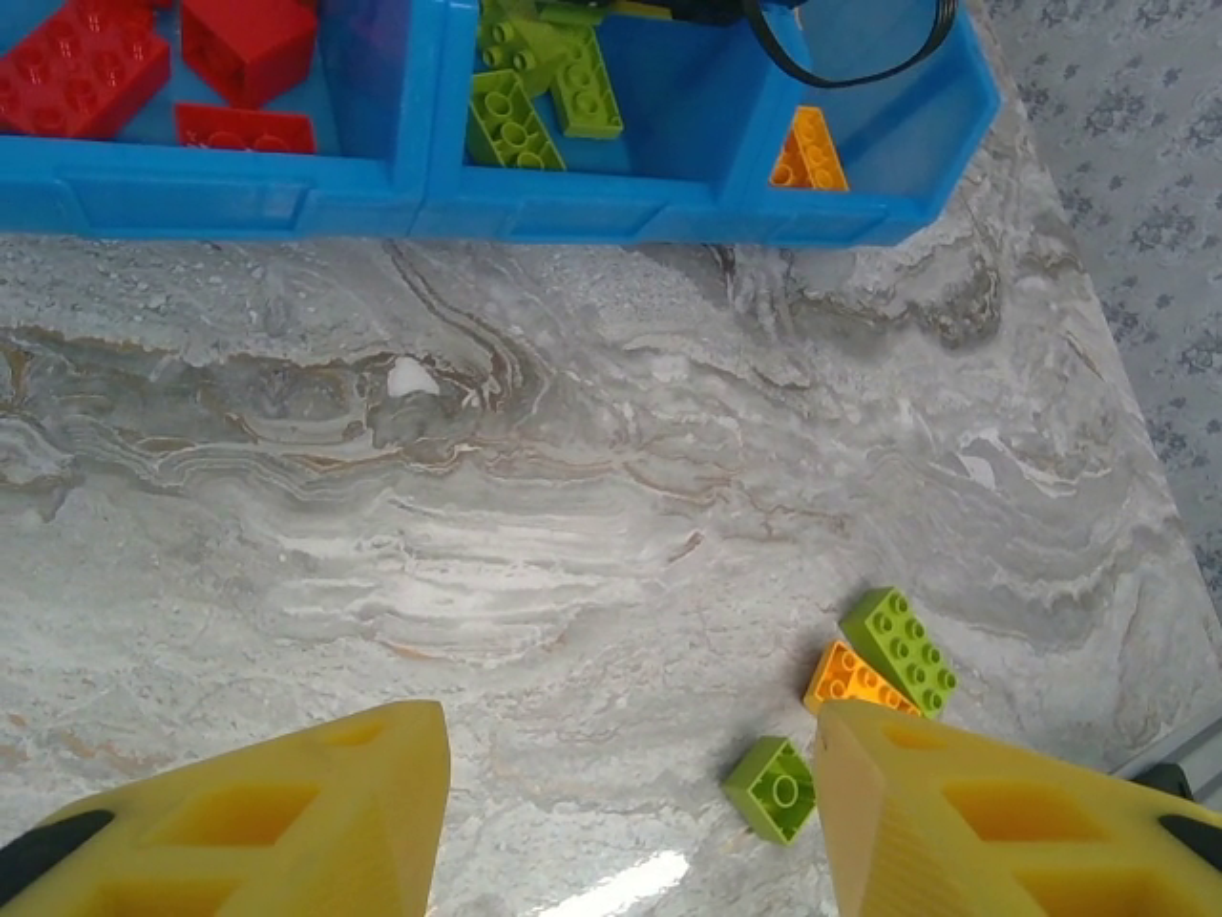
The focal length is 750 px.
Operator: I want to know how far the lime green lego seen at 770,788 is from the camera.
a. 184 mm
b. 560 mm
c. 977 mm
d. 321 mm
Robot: d. 321 mm
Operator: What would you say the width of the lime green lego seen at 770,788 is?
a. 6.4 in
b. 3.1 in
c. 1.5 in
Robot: c. 1.5 in
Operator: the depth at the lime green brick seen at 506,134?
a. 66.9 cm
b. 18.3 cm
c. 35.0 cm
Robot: c. 35.0 cm
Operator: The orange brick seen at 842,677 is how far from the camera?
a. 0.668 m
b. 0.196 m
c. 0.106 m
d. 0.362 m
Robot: d. 0.362 m
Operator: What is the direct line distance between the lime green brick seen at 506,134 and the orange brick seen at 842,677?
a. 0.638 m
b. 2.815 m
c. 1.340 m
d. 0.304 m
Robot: d. 0.304 m
